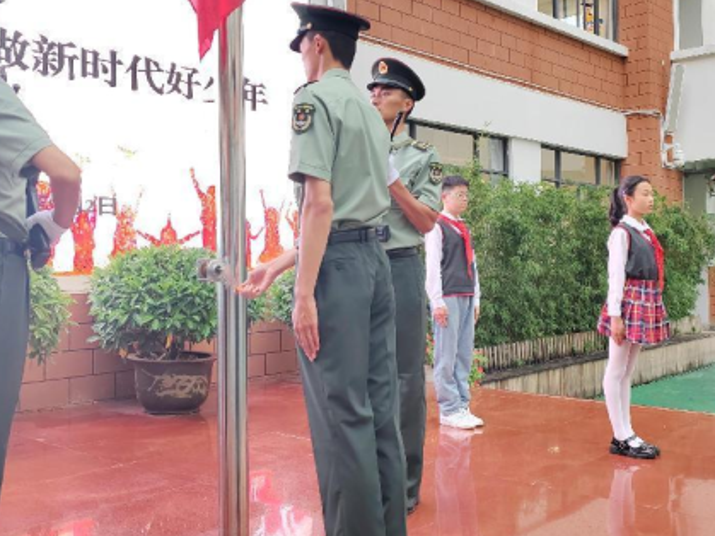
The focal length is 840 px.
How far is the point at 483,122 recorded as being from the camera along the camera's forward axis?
9.06m

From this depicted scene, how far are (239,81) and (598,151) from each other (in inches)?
366

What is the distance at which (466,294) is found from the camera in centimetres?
486

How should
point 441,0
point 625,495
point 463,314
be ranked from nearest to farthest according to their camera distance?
point 625,495 → point 463,314 → point 441,0

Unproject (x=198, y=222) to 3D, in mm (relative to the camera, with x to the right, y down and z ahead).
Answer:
(-1134, -323, 5915)

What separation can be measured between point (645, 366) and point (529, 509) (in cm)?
623

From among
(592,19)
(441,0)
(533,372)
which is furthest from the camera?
(592,19)

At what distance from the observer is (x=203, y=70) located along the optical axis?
6.00 m

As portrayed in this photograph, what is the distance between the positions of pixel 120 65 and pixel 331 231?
3705 mm

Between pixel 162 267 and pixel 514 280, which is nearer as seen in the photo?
pixel 162 267

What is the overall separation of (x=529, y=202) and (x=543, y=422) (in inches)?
112

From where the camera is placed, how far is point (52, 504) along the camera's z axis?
330 centimetres

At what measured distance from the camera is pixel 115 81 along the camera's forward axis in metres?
5.45

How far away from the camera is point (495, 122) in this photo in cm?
923

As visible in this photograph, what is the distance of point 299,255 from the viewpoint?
2270mm

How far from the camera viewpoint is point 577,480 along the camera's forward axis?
3.82 meters

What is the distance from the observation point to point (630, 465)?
4116 millimetres

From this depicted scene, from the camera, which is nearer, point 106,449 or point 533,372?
point 106,449

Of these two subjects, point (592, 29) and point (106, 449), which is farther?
point (592, 29)

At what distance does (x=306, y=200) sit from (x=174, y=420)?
3.00m

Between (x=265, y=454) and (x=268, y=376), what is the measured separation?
2.26m

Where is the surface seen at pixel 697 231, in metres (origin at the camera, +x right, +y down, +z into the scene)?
(4.05, -0.44, 10.24)

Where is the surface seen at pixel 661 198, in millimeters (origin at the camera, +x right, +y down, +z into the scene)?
(3670, -843, 10351)
